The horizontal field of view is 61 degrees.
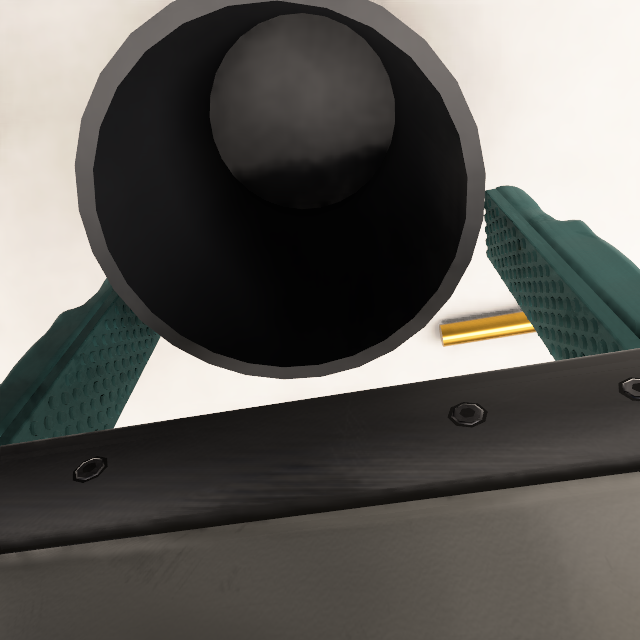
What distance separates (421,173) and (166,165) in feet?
0.271

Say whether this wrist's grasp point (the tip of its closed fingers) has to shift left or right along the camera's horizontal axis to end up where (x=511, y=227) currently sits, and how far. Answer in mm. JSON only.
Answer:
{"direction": "right", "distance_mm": 52}

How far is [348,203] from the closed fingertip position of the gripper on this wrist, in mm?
68

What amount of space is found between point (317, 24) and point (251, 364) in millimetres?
148

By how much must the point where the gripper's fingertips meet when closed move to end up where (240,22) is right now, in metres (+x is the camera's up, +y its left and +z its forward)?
(0.070, 0.024, -0.015)

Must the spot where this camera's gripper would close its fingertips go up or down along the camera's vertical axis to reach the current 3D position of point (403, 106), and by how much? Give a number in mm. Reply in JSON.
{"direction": "up", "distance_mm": 59}

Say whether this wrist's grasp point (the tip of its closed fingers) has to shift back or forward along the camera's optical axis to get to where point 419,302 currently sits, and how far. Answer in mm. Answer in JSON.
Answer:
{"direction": "back", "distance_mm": 43}

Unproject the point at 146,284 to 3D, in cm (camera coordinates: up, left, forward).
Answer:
(0.9, 4.6, 14.4)

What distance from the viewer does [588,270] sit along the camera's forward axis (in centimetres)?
11.4

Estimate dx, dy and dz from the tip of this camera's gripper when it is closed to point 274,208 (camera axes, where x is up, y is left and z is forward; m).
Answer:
(0.029, 0.020, 0.064)

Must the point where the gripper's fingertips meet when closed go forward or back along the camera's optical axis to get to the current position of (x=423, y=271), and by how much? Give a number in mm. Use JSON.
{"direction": "back", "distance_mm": 36}

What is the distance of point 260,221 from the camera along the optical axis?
9.08 inches

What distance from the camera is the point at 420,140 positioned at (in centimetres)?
17.7

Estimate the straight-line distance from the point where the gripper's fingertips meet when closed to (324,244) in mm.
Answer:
33

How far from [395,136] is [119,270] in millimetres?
142

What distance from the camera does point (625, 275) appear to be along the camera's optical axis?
0.110 metres

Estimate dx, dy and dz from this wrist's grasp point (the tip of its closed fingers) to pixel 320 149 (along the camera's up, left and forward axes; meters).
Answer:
(0.054, -0.001, 0.057)

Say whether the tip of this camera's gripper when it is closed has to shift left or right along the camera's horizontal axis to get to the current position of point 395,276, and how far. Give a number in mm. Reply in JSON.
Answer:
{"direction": "right", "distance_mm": 23}

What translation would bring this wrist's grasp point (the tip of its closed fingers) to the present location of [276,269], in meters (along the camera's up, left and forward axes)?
(-0.004, 0.015, 0.014)

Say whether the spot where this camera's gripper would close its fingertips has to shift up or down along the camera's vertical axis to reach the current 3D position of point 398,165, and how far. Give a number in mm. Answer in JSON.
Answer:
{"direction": "up", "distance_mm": 39}
